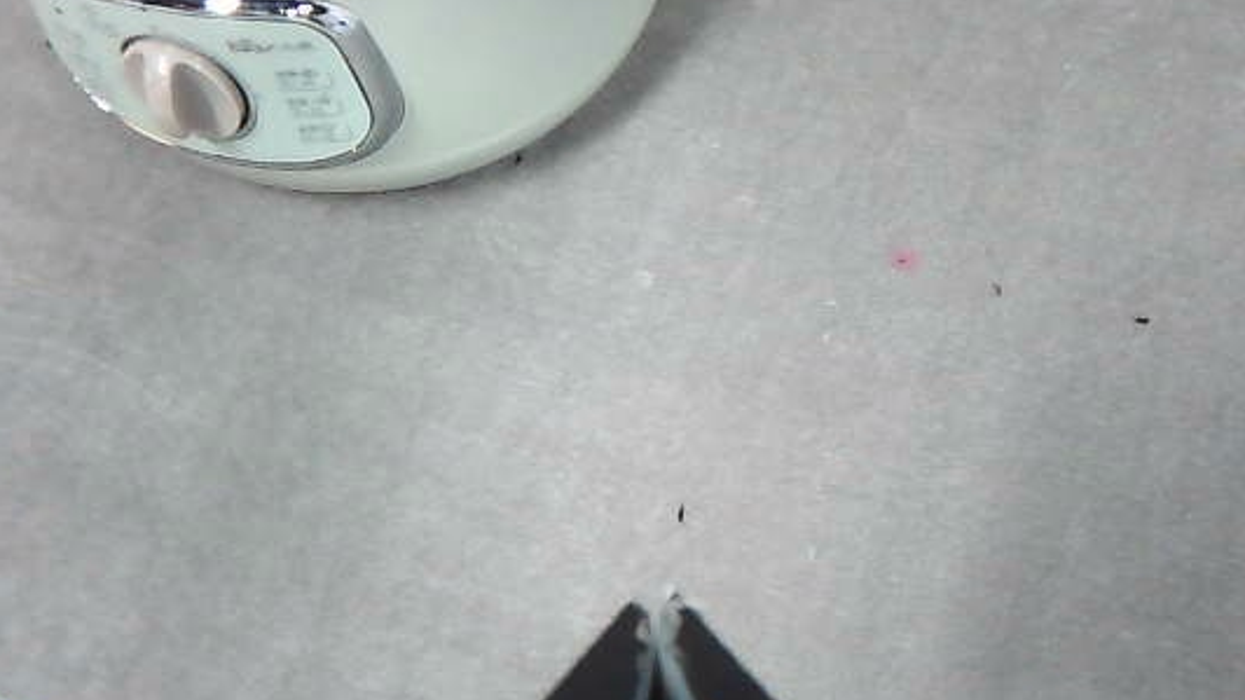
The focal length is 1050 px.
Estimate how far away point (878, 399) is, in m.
0.384
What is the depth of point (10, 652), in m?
0.358
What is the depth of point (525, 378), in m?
0.392
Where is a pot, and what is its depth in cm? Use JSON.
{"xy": [347, 19], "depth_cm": 31.9}
